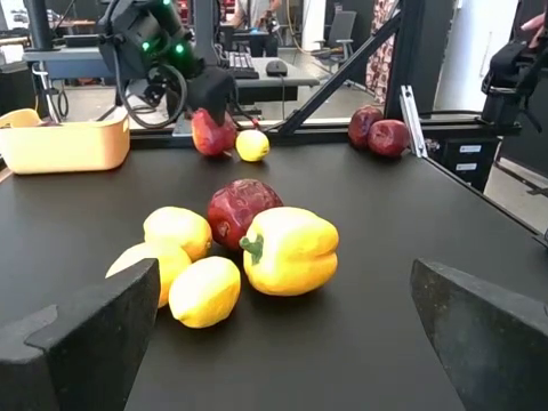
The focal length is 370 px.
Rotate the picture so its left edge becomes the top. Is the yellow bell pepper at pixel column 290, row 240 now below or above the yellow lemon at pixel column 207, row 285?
below
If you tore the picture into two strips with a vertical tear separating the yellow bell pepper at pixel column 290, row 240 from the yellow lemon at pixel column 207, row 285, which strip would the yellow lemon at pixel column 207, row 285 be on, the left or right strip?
left
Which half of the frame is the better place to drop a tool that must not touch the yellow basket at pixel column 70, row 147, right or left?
right
